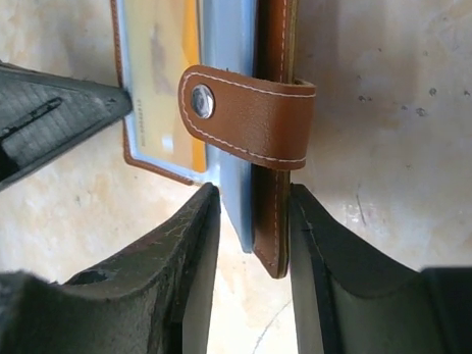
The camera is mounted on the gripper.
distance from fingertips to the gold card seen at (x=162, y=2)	10.0 cm
